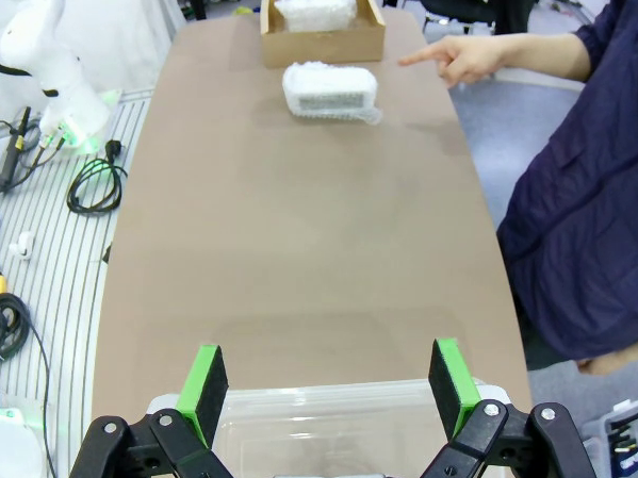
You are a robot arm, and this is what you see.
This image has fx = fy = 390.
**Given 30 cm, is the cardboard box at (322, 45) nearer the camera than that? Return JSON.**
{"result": false}

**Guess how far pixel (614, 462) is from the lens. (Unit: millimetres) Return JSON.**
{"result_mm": 1025}

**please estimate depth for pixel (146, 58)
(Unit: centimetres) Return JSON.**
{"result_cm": 170.0}

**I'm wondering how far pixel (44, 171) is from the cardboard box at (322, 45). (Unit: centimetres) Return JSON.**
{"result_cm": 75.6}

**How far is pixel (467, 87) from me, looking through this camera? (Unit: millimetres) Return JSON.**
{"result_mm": 2041}

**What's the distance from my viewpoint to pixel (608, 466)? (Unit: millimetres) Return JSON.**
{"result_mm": 1002}

